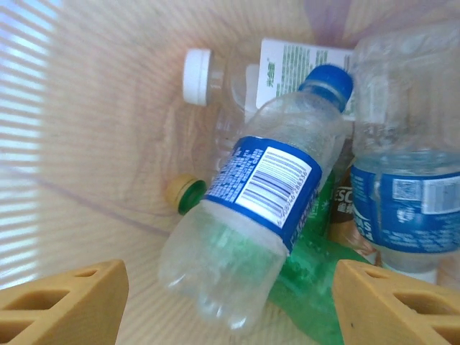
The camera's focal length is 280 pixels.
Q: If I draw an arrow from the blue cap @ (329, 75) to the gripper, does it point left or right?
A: left
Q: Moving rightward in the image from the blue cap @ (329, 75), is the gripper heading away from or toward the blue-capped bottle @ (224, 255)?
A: away from
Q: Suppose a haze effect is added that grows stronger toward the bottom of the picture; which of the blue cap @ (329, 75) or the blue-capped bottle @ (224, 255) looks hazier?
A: the blue-capped bottle
